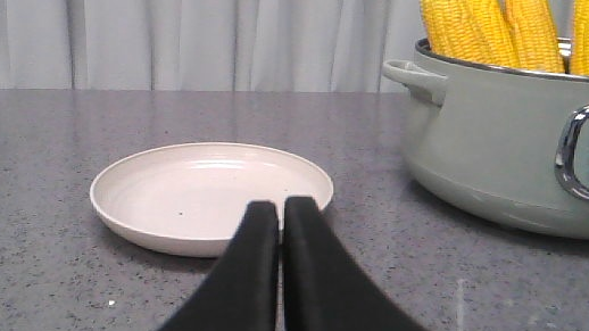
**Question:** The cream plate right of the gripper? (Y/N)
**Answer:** N

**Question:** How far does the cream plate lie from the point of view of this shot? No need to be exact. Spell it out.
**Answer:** Four hundred ninety-five millimetres

